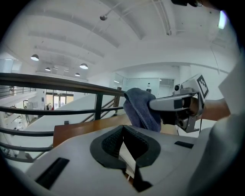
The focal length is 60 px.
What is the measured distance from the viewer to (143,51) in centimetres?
229.4

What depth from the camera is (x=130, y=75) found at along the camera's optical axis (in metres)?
5.183

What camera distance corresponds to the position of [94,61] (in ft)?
15.213

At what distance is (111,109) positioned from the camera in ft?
2.223

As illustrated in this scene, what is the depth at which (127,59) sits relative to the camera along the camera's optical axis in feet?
9.460

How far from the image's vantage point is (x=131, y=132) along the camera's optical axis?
0.262 feet

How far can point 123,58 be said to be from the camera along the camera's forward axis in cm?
306.1

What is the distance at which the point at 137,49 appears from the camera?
8.146 ft

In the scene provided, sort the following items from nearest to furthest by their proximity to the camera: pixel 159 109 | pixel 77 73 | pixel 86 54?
pixel 159 109
pixel 86 54
pixel 77 73

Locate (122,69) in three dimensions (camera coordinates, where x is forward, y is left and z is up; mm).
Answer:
(3435, 106, 1818)

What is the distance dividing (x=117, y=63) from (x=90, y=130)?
3.895 metres

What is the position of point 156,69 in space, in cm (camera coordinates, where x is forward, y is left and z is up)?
(377.3, -251.9, 221.1)

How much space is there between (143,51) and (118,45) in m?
2.121

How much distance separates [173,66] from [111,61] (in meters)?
4.548

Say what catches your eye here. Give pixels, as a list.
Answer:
- dark railing (57, 82)

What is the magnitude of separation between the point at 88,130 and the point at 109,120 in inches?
8.07

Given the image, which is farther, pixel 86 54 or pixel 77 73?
pixel 77 73

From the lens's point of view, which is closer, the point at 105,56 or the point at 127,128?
the point at 127,128
